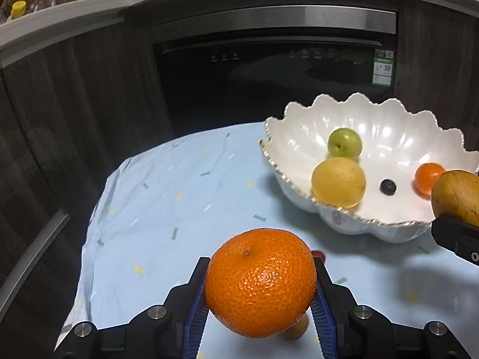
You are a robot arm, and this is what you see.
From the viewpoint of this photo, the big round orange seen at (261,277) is 87 mm away.
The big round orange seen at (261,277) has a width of 42 mm.
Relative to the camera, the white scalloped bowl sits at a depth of 355 mm.
